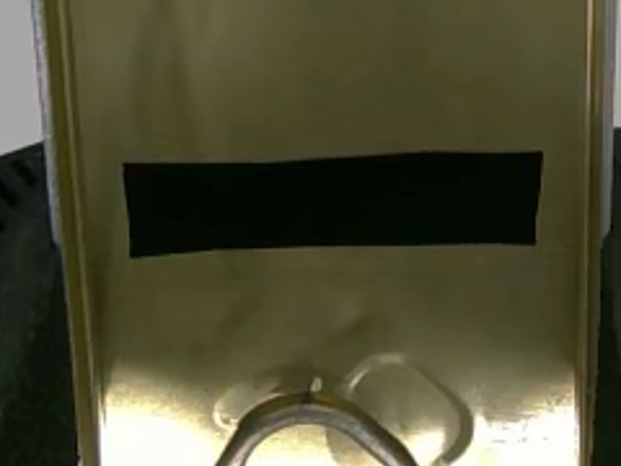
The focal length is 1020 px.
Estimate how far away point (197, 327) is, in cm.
10.1
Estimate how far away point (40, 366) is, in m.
0.088
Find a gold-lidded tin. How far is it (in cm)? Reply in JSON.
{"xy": [324, 9], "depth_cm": 9.8}
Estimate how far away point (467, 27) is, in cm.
9.8
